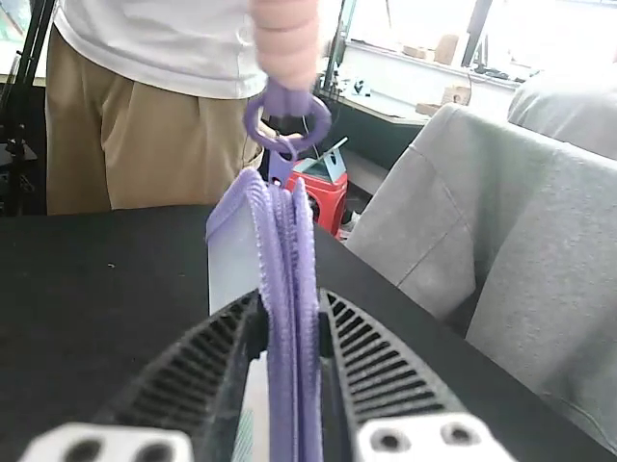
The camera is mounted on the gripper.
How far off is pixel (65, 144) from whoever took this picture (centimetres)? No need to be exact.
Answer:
Pixel (65, 144) sits about 69 cm away.
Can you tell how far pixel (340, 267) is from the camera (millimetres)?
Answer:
629 mm.
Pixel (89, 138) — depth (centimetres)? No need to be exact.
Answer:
Roughly 69 cm.
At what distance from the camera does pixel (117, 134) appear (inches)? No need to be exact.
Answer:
That's 26 in.
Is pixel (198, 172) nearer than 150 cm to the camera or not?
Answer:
yes
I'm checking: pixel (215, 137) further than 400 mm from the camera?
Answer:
yes
